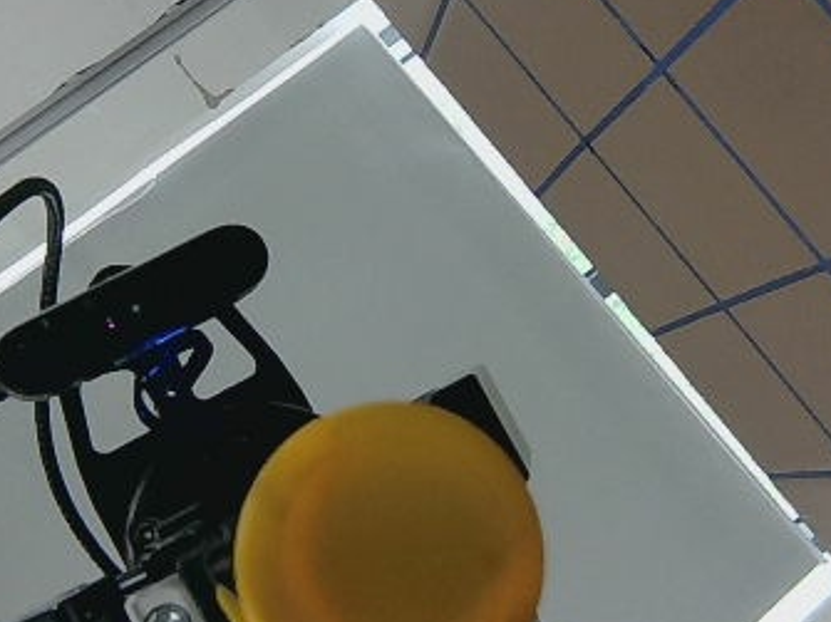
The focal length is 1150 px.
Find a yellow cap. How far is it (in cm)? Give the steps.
Location: (390, 531)
Edge pixels: (236, 562), (542, 562)
Size in pixels = 542 - 236 = 306 px
Real size: about 4.2 cm
Distance = focal length * real size / size in pixels = 1150 * 4.2 / 306 = 15.8 cm
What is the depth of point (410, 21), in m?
1.513
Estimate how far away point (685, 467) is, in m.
2.692
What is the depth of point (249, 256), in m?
0.360
